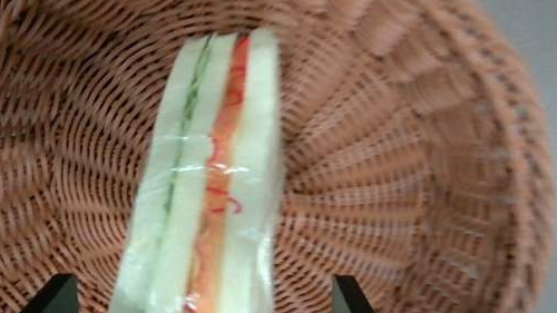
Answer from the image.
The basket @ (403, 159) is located 12.2 centimetres from the end effector's fingertips.
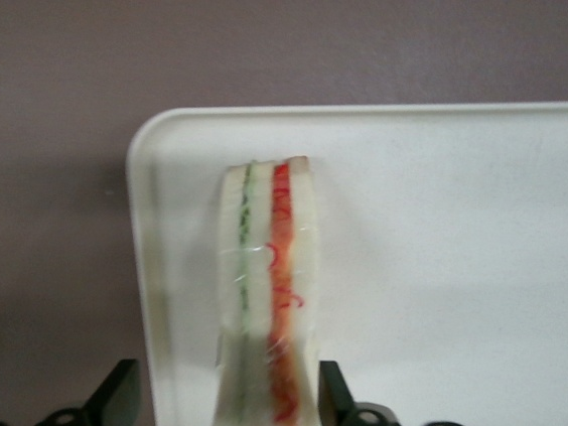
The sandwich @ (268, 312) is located 2.9 centimetres from the end effector's fingertips.
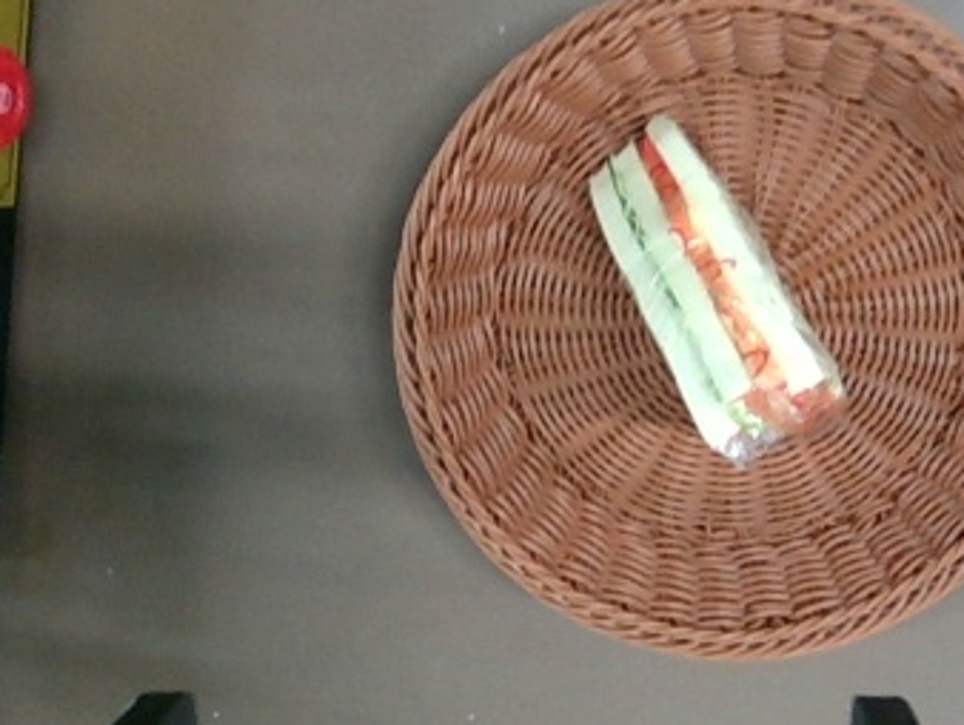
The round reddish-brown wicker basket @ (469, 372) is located 35.0 centimetres from the end effector's fingertips.
